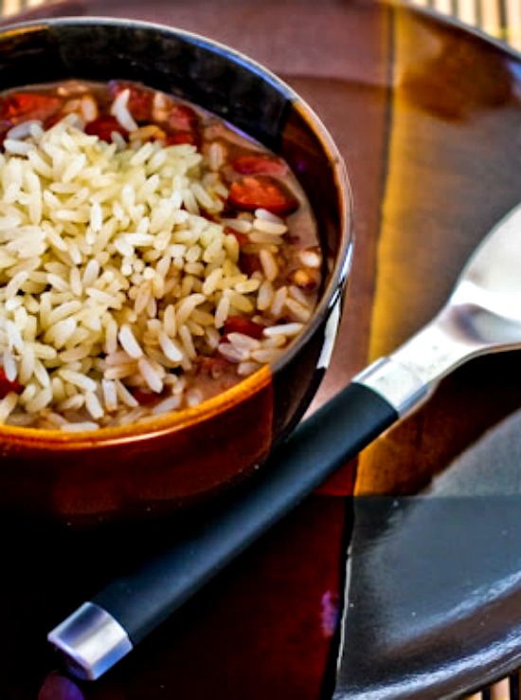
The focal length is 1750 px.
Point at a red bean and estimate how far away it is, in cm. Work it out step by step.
Position in the image: (261, 195)
Edges: (229, 189), (297, 202)
Size in the image = √((297 − 229)² + (202 − 189)²) = 69 px
Actual size ≈ 1.6 cm
Depth = focal length × actual size / size in the image = 1750 × 1.6 / 69 = 40.6 cm
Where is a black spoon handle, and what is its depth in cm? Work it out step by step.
Position in the image: (222, 533)
Edges: (71, 661), (381, 396)
Size in the image = √((381 − 71)² + (661 − 396)²) = 408 px
Actual size ≈ 8.7 cm
Depth = focal length × actual size / size in the image = 1750 × 8.7 / 408 = 37.3 cm
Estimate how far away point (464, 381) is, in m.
0.42
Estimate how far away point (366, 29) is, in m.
0.50
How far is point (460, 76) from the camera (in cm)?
48.5
